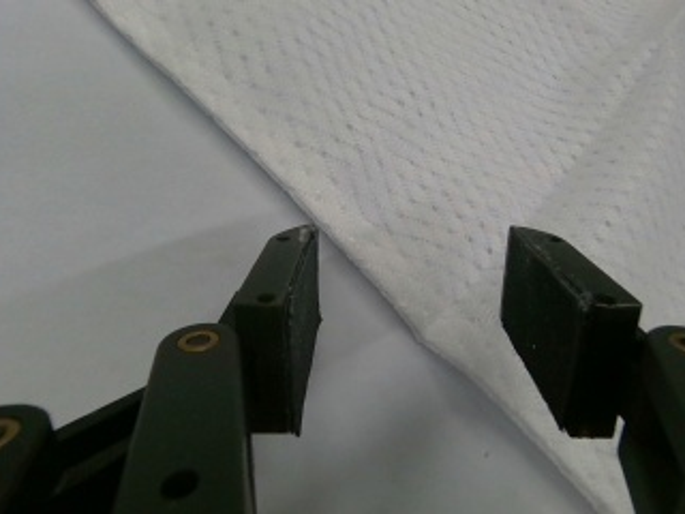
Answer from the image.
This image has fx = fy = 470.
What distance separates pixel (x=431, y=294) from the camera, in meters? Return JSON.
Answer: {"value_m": 0.142}
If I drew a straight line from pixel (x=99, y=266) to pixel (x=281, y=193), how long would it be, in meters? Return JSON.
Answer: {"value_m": 0.054}
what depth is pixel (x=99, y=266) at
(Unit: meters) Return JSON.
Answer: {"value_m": 0.126}
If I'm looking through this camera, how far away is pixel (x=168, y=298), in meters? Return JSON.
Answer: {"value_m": 0.127}
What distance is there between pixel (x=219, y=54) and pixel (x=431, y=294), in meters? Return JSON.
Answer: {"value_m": 0.104}
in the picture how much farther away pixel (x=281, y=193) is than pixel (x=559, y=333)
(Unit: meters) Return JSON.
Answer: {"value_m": 0.066}
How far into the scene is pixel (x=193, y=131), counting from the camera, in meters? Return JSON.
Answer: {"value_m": 0.145}
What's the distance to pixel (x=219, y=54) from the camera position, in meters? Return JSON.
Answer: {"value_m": 0.154}
